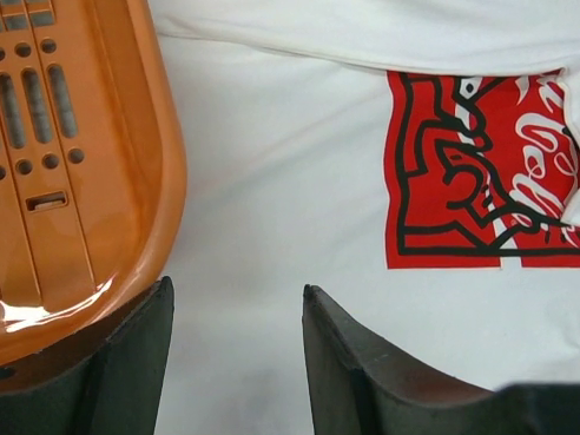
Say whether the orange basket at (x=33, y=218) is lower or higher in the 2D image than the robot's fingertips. The orange basket at (x=33, y=218) is higher in the 2D image.
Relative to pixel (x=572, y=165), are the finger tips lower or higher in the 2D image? In the 2D image, the finger tips appear lower than pixel (x=572, y=165).
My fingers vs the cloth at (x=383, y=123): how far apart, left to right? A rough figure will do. Probably 11 centimeters to the right.
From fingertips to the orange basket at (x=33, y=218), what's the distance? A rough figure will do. 20 centimeters, roughly.
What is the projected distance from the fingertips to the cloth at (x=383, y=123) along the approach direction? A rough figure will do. Around 23 centimeters forward.
